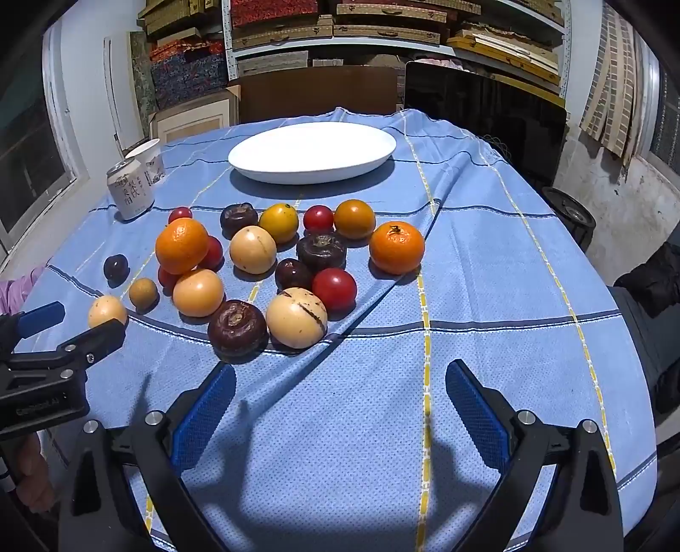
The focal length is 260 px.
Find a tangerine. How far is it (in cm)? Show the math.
Position in the image: (398, 244)
Edges: (372, 235), (421, 260)
Span in pixels = sqrt((421 - 372)**2 + (260 - 235)**2) = 55 px
Real span ~ 4.3 cm
Depth = focal length * real span / span in pixels = 260 * 4.3 / 55 = 20.3 cm
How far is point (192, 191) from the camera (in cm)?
33.7
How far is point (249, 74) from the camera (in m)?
0.995
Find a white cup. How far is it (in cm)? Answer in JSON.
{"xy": [147, 154], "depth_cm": 31.6}
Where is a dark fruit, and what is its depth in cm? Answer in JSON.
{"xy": [237, 328], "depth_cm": 16.1}
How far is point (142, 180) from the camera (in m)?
0.287
